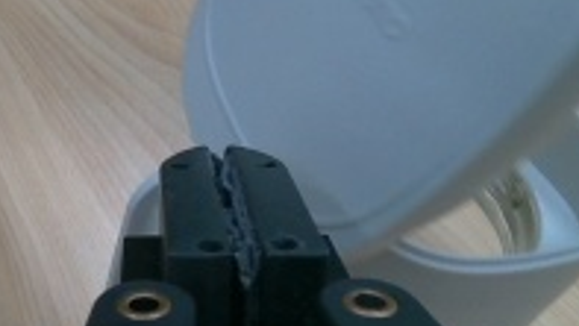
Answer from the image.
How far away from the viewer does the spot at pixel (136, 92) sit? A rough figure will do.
~11in
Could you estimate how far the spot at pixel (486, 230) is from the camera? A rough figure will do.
~11in
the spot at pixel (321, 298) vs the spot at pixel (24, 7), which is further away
the spot at pixel (24, 7)
